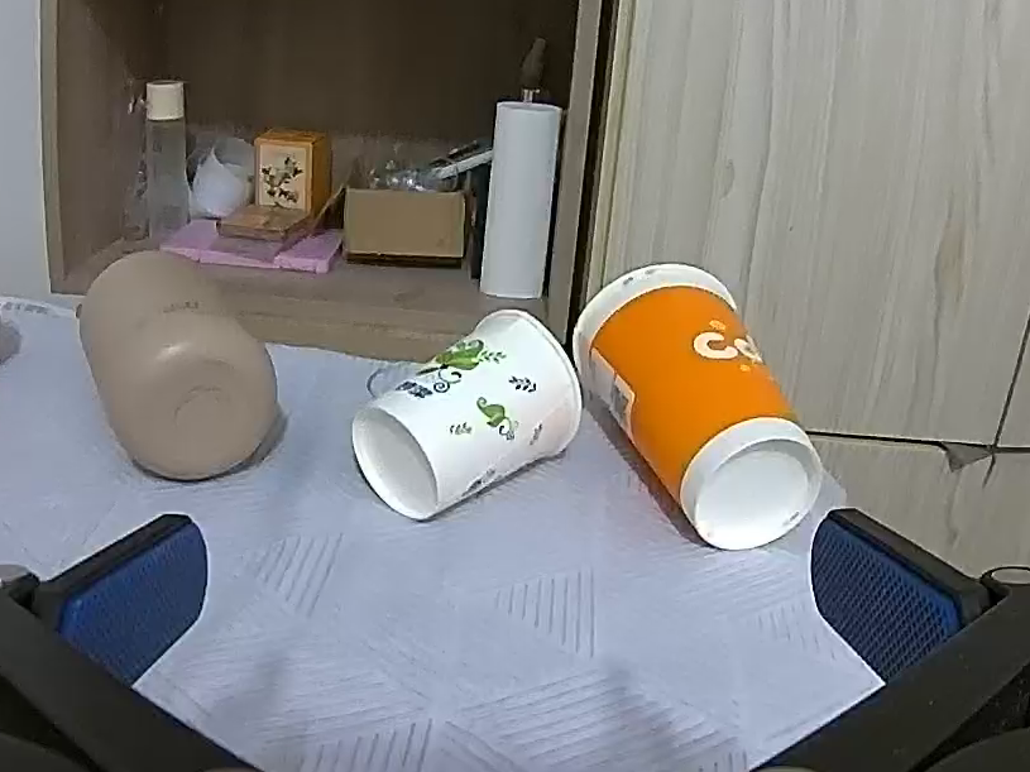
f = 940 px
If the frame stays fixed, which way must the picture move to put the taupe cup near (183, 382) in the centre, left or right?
right
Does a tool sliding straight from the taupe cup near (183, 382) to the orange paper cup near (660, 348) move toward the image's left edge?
no
